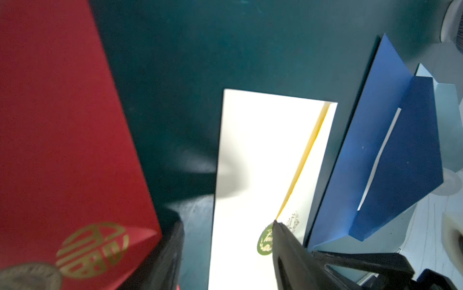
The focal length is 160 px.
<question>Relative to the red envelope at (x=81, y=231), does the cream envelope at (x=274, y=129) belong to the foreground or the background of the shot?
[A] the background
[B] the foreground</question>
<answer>A</answer>
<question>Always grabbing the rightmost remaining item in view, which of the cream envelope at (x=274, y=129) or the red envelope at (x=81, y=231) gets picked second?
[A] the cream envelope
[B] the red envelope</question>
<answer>B</answer>
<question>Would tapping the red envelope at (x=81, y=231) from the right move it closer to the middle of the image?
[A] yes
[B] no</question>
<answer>B</answer>
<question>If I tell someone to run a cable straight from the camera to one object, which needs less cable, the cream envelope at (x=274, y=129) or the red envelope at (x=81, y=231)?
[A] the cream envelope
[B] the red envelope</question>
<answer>B</answer>
